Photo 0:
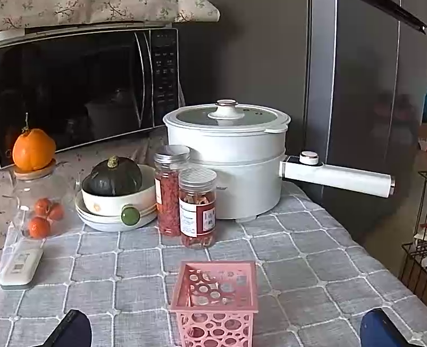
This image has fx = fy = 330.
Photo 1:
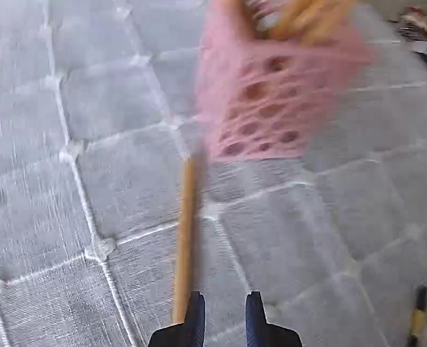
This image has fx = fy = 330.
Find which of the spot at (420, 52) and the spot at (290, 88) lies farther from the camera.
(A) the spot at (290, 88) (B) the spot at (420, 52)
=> (B) the spot at (420, 52)
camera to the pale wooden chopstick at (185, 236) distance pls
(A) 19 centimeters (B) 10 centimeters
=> (A) 19 centimeters
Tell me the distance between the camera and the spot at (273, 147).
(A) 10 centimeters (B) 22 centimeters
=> (B) 22 centimeters
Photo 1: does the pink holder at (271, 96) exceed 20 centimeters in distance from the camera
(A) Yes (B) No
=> (B) No
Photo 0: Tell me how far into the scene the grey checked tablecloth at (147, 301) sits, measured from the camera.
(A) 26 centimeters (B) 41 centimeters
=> (B) 41 centimeters
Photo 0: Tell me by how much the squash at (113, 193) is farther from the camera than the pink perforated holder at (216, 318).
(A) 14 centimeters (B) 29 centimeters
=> (B) 29 centimeters
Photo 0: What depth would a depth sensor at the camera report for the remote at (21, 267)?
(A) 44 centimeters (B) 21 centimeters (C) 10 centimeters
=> (A) 44 centimeters
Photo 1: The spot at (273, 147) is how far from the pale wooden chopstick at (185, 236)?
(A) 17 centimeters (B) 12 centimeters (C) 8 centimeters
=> (C) 8 centimeters
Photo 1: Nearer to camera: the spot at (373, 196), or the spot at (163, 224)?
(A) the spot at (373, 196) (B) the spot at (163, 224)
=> (B) the spot at (163, 224)
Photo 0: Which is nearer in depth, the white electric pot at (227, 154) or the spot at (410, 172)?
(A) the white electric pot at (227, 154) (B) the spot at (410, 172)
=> (A) the white electric pot at (227, 154)
